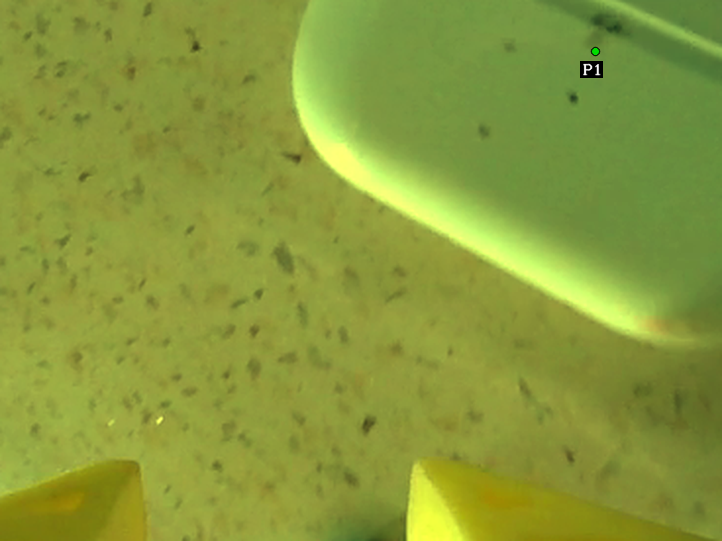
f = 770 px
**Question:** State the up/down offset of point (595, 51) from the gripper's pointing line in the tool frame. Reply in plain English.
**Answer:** Move 55mm up.

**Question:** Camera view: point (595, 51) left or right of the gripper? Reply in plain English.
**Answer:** Point (595, 51)? right.

